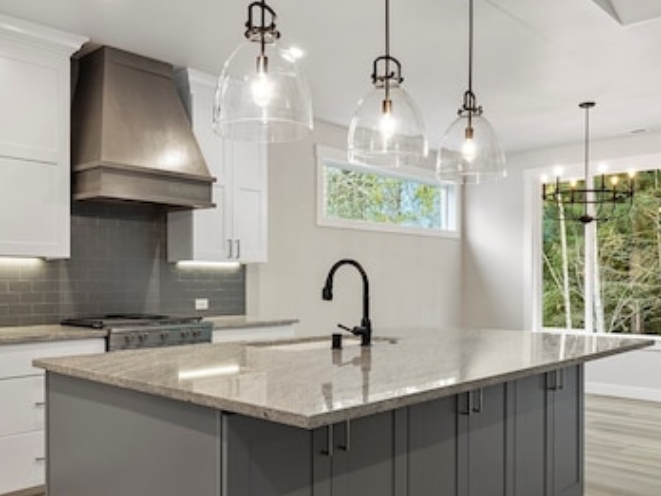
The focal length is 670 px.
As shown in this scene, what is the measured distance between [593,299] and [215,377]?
6.00 m

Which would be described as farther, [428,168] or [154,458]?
[428,168]

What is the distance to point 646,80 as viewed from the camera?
4.94 m

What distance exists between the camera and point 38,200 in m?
3.92

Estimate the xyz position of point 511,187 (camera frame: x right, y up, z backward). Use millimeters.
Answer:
(2031, 671, -7578)

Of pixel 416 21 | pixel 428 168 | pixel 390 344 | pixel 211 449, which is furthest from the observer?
pixel 428 168

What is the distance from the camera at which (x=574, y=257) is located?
23.9 feet

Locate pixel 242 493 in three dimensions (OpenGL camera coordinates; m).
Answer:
(-0.24, -0.67, -1.77)

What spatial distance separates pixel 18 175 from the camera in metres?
3.84

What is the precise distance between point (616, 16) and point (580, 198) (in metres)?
3.41

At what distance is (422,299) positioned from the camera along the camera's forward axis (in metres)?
7.27

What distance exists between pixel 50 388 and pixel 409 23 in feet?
8.93

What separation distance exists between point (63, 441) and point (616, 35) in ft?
12.2

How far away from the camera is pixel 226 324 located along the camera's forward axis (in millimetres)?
4633

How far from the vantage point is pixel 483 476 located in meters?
2.75

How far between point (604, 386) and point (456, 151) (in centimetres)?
447

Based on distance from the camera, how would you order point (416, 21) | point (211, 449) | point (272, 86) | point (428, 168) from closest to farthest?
point (211, 449)
point (272, 86)
point (416, 21)
point (428, 168)

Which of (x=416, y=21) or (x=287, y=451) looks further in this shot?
(x=416, y=21)

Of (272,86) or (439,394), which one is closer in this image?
(439,394)

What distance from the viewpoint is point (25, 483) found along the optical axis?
3521 millimetres

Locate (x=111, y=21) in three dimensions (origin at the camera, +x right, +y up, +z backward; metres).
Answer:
(-1.25, 1.28, -3.84)

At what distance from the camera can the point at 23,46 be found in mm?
3885

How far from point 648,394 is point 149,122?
530 centimetres
